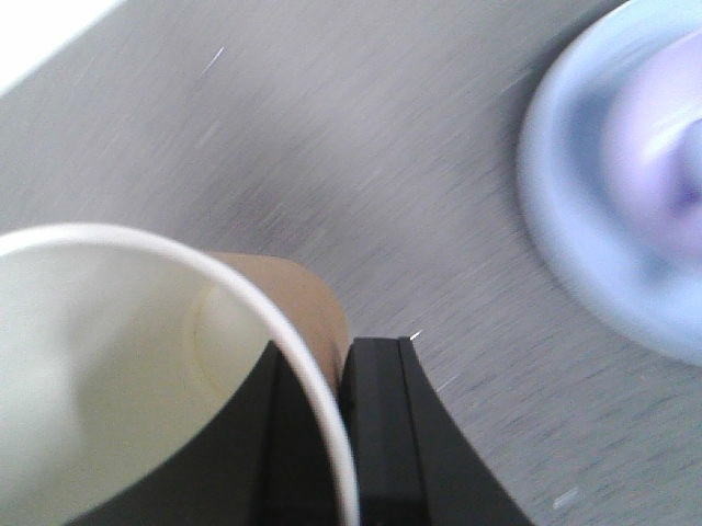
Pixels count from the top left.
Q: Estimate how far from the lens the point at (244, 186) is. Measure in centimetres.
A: about 38.6 centimeters
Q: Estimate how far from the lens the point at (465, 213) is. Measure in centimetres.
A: about 34.3 centimeters
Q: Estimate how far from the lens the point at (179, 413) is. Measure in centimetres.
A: about 16.3 centimeters
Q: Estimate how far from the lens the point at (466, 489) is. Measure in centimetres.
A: about 6.9 centimeters
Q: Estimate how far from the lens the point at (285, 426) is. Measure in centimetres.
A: about 8.2 centimeters
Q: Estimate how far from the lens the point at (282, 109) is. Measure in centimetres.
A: about 39.6 centimeters
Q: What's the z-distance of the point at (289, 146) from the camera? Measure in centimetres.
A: about 38.7 centimeters
